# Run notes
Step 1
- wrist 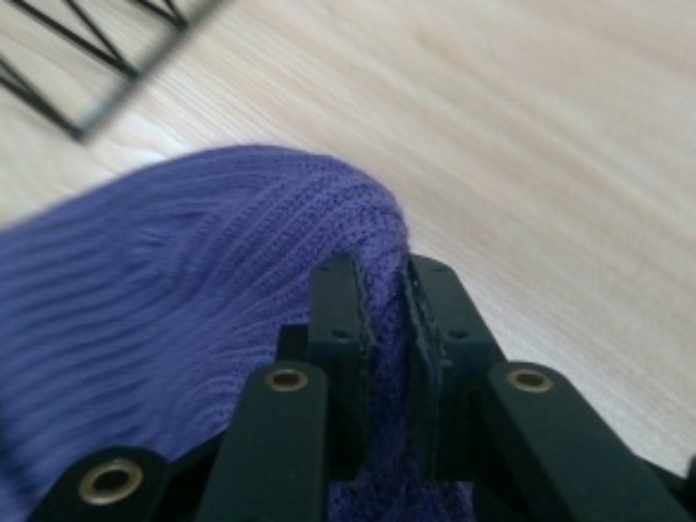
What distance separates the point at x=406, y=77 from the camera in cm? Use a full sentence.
The z-distance from the camera to the point at x=406, y=77 is 20.3 centimetres.
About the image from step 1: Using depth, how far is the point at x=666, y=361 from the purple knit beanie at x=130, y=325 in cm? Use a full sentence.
distance from the point at x=666, y=361 to the purple knit beanie at x=130, y=325 is roughly 17.2 centimetres
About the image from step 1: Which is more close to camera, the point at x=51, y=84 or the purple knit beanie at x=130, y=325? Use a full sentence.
In the depth comparison of the point at x=51, y=84 and the purple knit beanie at x=130, y=325, the closer one is the purple knit beanie at x=130, y=325.
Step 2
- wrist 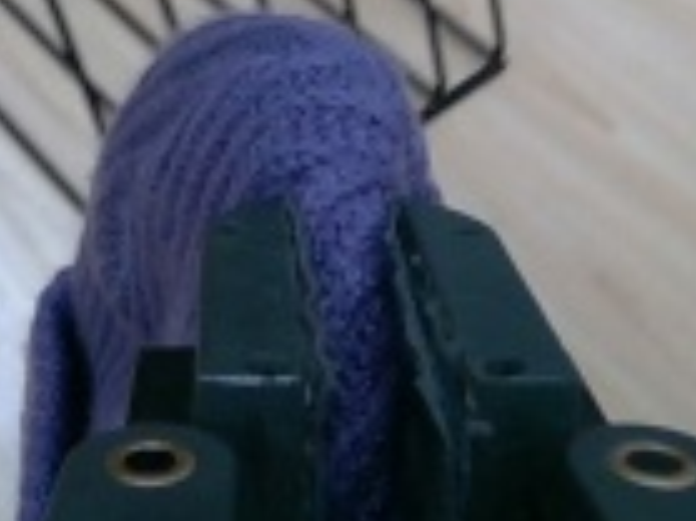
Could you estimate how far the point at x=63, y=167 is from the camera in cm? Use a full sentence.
The depth at the point at x=63, y=167 is 36.2 centimetres.
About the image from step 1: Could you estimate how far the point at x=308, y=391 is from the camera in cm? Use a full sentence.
From where the picture was taken, the point at x=308, y=391 is about 6.7 centimetres away.
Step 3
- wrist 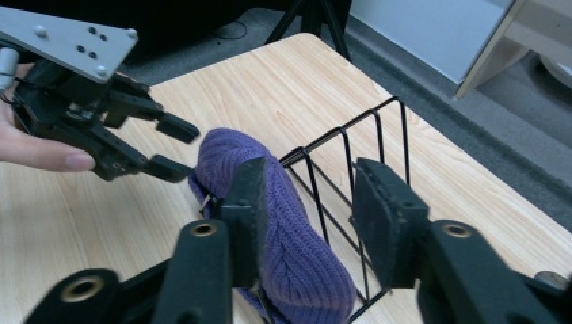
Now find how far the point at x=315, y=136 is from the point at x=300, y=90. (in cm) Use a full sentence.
A straight line from the point at x=300, y=90 to the point at x=315, y=136 would be 10.0 centimetres long.
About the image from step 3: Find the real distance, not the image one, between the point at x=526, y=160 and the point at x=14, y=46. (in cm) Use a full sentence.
The real-world distance between the point at x=526, y=160 and the point at x=14, y=46 is approximately 149.0 centimetres.
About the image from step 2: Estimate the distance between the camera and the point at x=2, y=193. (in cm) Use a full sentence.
The depth at the point at x=2, y=193 is 35.4 centimetres.
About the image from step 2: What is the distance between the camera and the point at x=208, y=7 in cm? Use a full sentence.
The range from the camera to the point at x=208, y=7 is 40.8 centimetres.
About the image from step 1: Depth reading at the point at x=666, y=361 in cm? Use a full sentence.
The point at x=666, y=361 has a depth from the camera of 16.2 centimetres.
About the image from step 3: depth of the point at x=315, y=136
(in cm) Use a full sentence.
The camera is separated from the point at x=315, y=136 by 42.9 centimetres.
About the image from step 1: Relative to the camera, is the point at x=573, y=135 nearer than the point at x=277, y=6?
Yes
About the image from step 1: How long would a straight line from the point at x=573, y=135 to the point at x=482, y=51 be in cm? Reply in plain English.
Straight-line distance, the point at x=573, y=135 to the point at x=482, y=51: 4.9 centimetres.
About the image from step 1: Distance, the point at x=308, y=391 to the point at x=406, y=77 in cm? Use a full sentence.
The 3D distance between the point at x=308, y=391 and the point at x=406, y=77 comes to 16.5 centimetres.
